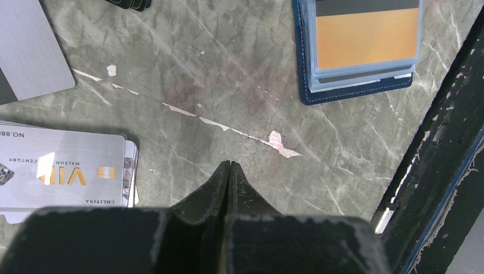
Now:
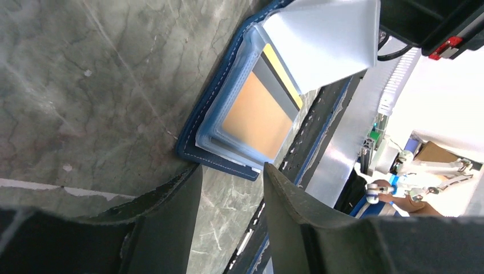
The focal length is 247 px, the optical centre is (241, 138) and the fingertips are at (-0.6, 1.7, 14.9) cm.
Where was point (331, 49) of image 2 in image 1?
out of view
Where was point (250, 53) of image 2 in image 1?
[308, 7]
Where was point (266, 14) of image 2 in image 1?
out of view
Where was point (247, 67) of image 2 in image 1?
[310, 17]
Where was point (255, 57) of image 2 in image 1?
[313, 6]
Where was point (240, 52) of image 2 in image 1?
[303, 13]
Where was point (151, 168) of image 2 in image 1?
[249, 112]
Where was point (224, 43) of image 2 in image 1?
[290, 17]
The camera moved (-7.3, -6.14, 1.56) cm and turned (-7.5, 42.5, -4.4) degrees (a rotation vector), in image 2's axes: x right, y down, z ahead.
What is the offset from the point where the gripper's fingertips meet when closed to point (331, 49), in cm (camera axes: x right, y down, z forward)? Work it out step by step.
Same point in image 1: out of view, so can't triangulate
Estimated depth ≈ 15.7 cm
Right of the camera = (x − centre x) × depth ÷ focal length = (331 − 241) × 15.7 ÷ 247 = 5.7 cm
Down from the camera = (y − centre y) × depth ÷ focal length = (49 − 138) × 15.7 ÷ 247 = -5.7 cm
From the fingertips = (right, down, depth) − fingertips = (5.7, -5.7, 15.7) − (-0.6, 1.7, 14.9) = (6.3, -7.4, 0.8) cm
Between the fingers? no
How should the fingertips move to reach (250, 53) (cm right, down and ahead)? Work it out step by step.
Same point in image 1: (308, 7)
Lens distortion: small
Corrected for the turn = (308, 7) rotated by (7.5, -42.5, 4.4) degrees = (125, -52)
Parallax in x = 125 − 250 = -125 px
Pixels from centre = 125 − 241 = -116 px
Depth = (focal length × move right − pixels from centre × move ahead) ÷ parallax = (247 × (-7.3) − (-116) × 1.56) ÷ (-125) = (-1803.1 − (-180.96)) ÷ (-125) = -1622.14 ÷ (-125) = 13.0 cm
Right of the camera = (x − centre x) × depth ÷ focal length = (250 − 241) × 13.0 ÷ 247 = 0.5 cm
Down from the camera = (y − centre y) × depth ÷ focal length = (53 − 138) × 13.0 ÷ 247 = -4.5 cm
From the fingertips = (right, down, depth) − fingertips = (0.5, -4.5, 13.0) − (-0.6, 1.7, 14.9) = (1.1, -6.2, -1.9) cm
Between the fingers? no
